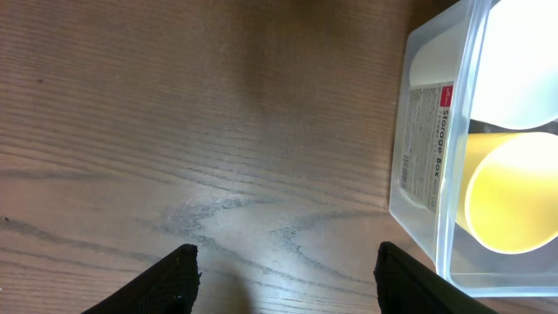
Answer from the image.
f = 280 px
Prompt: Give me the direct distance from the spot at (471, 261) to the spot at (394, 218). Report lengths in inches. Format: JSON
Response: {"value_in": 3.1}

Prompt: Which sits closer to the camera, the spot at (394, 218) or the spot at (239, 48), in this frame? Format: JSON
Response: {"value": "spot at (239, 48)"}

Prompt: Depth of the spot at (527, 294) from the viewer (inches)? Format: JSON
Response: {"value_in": 7.1}

